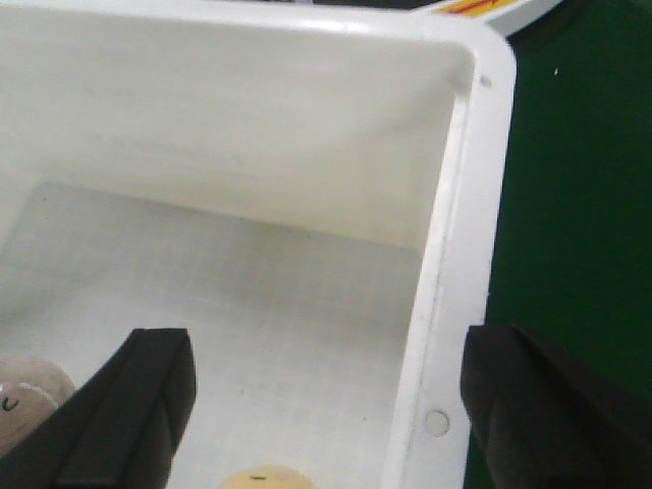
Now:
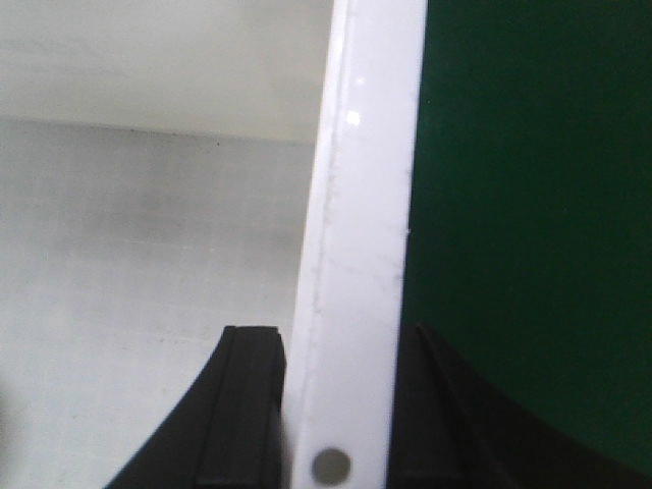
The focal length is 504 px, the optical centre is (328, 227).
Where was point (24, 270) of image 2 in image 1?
[140, 320]
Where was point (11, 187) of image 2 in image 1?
[140, 253]
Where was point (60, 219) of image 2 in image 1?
[175, 282]
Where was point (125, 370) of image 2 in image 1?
[210, 414]
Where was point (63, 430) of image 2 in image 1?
hidden
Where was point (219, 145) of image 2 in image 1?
[308, 236]
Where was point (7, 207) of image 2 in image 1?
[134, 268]
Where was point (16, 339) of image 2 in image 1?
hidden
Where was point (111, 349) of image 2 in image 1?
[200, 395]
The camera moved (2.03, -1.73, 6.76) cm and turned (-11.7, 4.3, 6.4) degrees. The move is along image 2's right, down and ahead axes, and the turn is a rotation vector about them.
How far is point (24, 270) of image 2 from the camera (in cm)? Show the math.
Match in image 1: (140, 320)
Lens distortion: small
Without the rotation = (140, 320) rotated by (11.7, -4.3, -6.4) degrees = (106, 240)
Disparity in x = 106 − 24 = 82 px
Pixels from centre = 106 − 328 = -222 px
Depth = (focal length × move right − pixels from centre × move ahead) / disparity = (504 × 2.03 − (-222) × 6.76) / 82 = (1023.12 − (-1500.72)) / 82 = 2523.84 / 82 = 30.8 cm
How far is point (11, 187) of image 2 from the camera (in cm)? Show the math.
Match in image 1: (140, 253)
Lens distortion: small
Without the rotation = (140, 253) rotated by (11.7, -4.3, -6.4) degrees = (93, 173)
Disparity in x = 93 − 11 = 82 px
Pixels from centre = 93 − 328 = -235 px
Depth = (focal length × move right − pixels from centre × move ahead) / disparity = (504 × 2.03 − (-235) × 6.76) / 82 = (1023.12 − (-1588.6)) / 82 = 2611.72 / 82 = 31.9 cm
